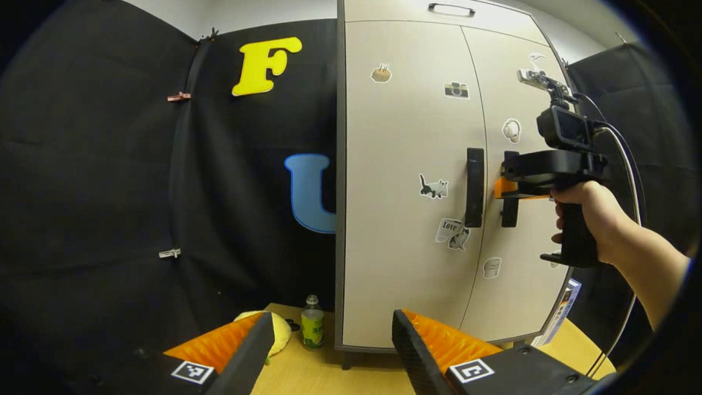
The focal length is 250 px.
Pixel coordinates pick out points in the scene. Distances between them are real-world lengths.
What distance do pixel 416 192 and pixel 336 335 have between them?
15.89 inches

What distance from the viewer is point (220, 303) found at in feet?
2.982

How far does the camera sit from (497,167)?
404 millimetres

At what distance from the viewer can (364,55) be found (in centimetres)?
41.5

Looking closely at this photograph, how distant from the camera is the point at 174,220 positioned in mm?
792

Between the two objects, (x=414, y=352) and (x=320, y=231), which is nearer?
(x=414, y=352)

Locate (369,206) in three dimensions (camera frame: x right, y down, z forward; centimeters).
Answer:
(3.3, 1.8, 43.7)

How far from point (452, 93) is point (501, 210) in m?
0.267

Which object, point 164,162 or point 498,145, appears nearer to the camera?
point 498,145

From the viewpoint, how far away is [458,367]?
0.225ft

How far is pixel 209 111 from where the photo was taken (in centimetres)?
80.9

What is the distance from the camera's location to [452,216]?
421mm

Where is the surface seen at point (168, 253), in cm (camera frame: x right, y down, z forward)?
(-72.1, 25.6, 75.2)

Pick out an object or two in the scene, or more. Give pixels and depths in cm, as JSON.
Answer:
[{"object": "shoe cabinet", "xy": [424, 174], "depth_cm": 42.1}, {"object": "small green bottle", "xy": [313, 321], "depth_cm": 62.2}]

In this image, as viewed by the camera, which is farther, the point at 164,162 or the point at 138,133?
the point at 164,162

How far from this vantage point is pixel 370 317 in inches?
18.31

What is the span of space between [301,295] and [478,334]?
70.1 cm

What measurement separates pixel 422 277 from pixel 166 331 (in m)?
1.024
